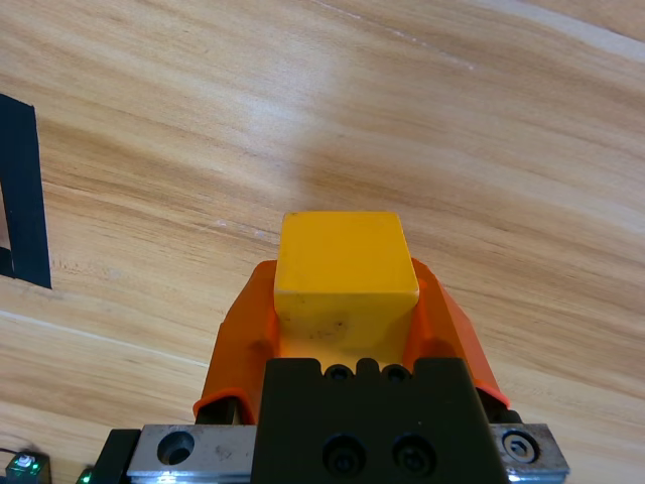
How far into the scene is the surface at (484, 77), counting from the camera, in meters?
0.147 meters
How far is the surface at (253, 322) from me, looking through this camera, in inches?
4.3 inches
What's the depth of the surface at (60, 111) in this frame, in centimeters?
16.6 centimeters
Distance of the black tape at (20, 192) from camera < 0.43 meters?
yes
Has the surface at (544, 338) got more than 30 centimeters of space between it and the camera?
no
